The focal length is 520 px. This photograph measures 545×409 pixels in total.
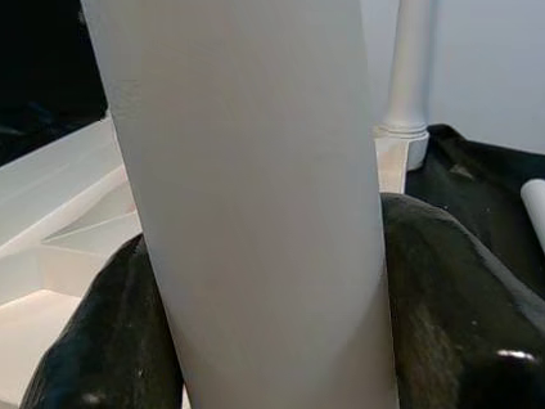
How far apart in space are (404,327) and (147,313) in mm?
35

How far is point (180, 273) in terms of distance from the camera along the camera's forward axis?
6.7 cm

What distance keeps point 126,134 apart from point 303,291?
0.097 feet

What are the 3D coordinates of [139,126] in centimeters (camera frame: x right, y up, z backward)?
(-1.6, 1.0, -6.2)

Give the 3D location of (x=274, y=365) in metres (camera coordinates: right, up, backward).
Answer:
(0.000, -0.021, -0.069)

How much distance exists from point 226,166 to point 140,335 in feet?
0.083

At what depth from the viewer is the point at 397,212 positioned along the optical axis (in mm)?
77

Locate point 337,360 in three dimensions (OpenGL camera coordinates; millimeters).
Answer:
(8, -20, -70)

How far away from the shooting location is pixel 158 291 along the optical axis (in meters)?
0.072

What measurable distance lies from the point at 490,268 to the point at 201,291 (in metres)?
0.035

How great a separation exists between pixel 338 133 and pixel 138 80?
25 mm

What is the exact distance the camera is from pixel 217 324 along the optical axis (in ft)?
0.221

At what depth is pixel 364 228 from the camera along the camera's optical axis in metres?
0.068

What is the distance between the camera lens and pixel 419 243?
7.0 centimetres

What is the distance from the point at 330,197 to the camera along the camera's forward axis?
6.4 cm

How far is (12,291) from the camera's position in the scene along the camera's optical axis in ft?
1.046

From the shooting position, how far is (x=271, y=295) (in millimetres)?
65
